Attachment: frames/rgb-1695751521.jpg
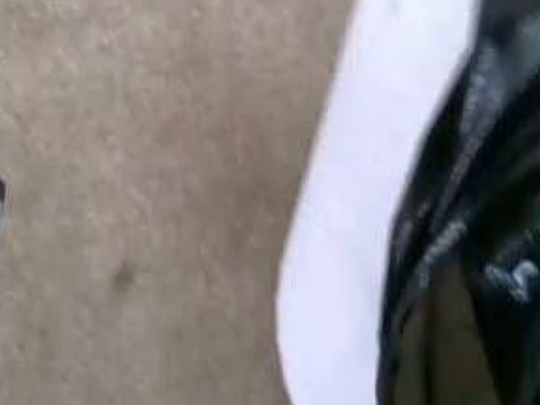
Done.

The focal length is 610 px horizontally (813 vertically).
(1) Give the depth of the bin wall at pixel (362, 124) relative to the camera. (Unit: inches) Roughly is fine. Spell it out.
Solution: Ten inches.
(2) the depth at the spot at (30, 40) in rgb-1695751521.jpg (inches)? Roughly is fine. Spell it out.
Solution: Seventeen inches.
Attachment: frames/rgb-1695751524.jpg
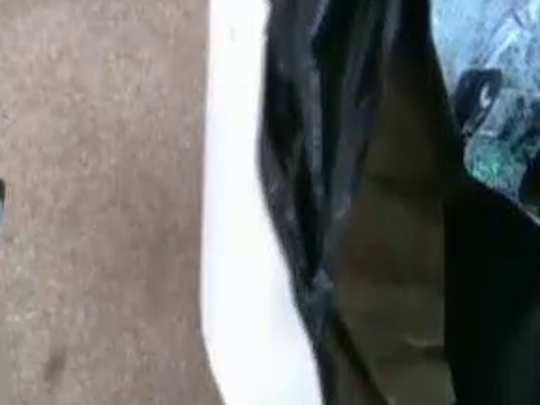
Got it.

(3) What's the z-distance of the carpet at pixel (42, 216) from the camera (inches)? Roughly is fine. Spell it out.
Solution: Seventeen inches.
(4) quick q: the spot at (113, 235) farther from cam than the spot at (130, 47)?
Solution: No.
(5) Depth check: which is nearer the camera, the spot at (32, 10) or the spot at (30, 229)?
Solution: The spot at (30, 229).
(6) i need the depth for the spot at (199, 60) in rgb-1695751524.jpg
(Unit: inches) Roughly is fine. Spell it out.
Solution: Twenty-two inches.
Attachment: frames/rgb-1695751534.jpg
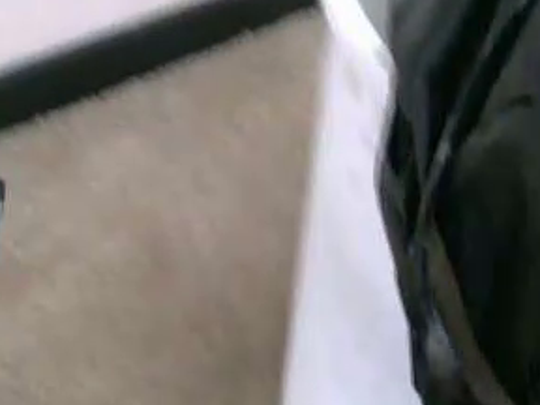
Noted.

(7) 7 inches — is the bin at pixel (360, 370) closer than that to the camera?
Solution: No.
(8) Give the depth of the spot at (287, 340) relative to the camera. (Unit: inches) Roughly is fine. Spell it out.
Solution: Nineteen inches.
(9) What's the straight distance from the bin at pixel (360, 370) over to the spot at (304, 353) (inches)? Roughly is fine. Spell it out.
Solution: Two inches.
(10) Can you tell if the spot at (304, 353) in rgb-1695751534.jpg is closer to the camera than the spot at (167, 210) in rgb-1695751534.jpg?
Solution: Yes.
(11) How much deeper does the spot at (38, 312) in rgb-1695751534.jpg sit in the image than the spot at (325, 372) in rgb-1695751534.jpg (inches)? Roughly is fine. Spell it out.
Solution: Five inches.
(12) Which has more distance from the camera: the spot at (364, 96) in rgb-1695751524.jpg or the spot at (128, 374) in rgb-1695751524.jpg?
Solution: The spot at (128, 374) in rgb-1695751524.jpg.
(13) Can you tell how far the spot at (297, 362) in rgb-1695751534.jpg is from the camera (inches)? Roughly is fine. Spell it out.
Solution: Fifteen inches.
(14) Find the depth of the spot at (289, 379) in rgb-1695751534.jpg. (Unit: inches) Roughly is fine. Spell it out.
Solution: Sixteen inches.
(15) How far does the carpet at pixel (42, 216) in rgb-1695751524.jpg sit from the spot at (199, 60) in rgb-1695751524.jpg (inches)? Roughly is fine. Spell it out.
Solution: Seven inches.
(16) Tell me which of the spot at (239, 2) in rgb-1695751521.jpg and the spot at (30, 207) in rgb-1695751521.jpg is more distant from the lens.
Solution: The spot at (239, 2) in rgb-1695751521.jpg.
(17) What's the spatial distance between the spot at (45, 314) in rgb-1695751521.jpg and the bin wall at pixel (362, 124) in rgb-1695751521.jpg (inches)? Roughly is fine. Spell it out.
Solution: Nine inches.
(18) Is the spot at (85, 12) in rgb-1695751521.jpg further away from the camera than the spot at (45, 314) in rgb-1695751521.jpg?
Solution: Yes.
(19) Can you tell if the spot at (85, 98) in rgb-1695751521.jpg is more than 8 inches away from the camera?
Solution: Yes.
